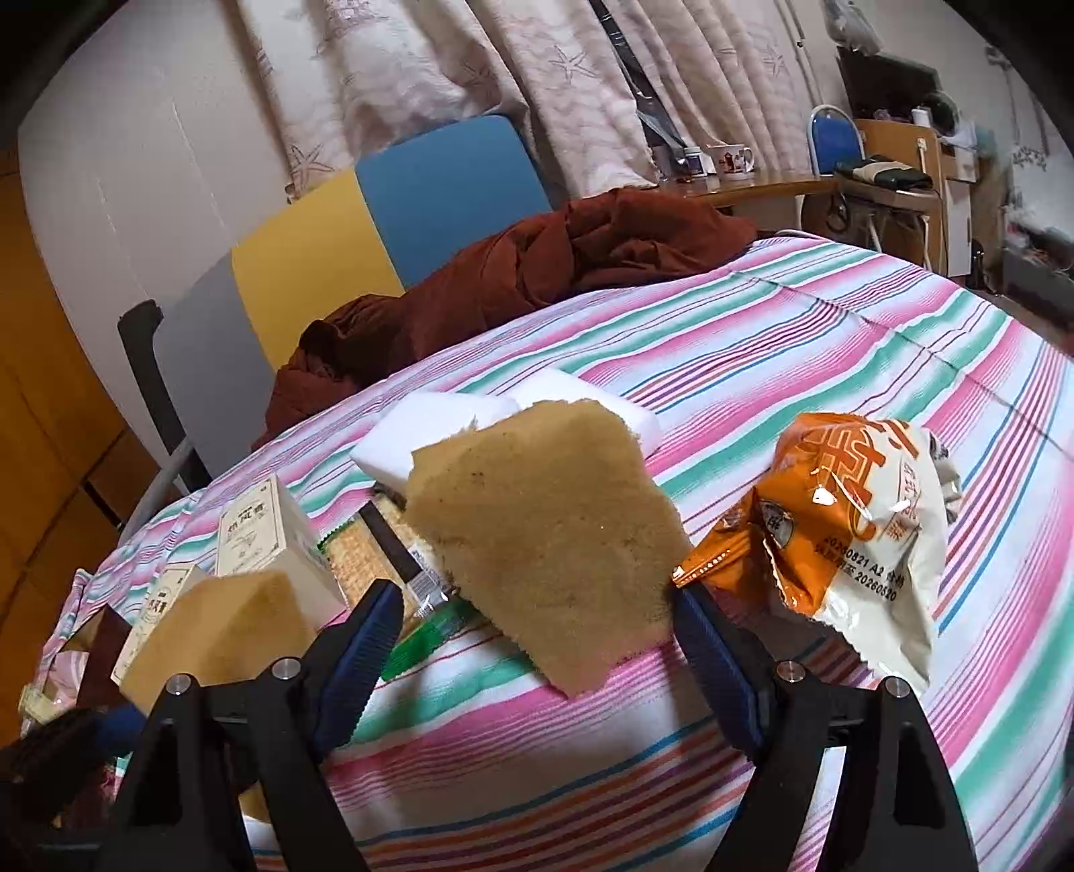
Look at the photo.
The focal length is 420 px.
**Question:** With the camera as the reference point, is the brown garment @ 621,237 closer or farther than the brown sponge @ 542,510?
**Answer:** Farther.

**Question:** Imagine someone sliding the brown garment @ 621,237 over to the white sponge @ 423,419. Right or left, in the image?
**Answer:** Left.

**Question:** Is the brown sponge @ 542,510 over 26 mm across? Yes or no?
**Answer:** Yes.

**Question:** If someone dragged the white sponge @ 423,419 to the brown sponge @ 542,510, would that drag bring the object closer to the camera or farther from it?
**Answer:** Closer.

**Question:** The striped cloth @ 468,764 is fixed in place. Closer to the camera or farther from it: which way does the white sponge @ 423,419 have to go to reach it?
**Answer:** Closer.

